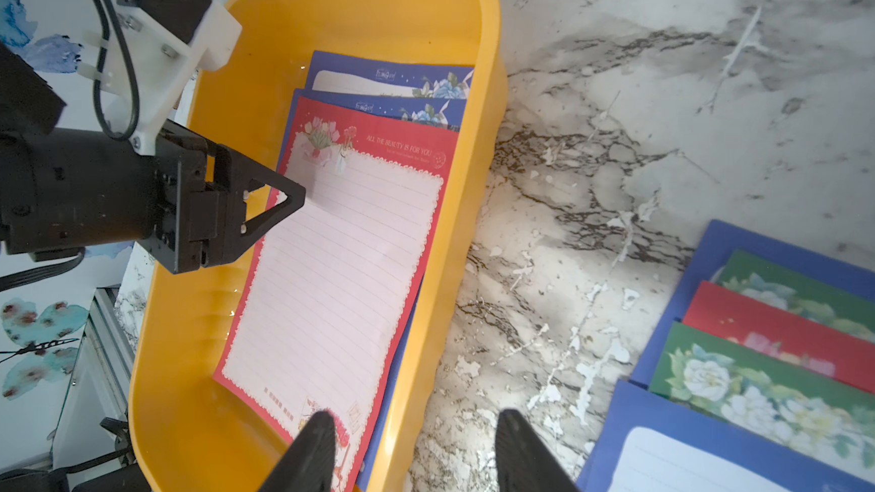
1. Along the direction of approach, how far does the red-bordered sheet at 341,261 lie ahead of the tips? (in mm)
About 159 mm, forward only.
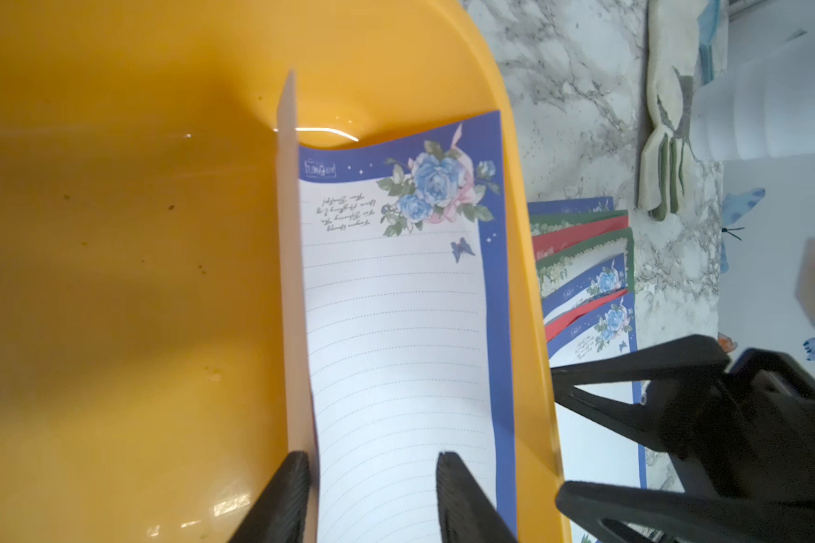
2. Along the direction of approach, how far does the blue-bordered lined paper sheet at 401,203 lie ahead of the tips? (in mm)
About 83 mm, forward only.
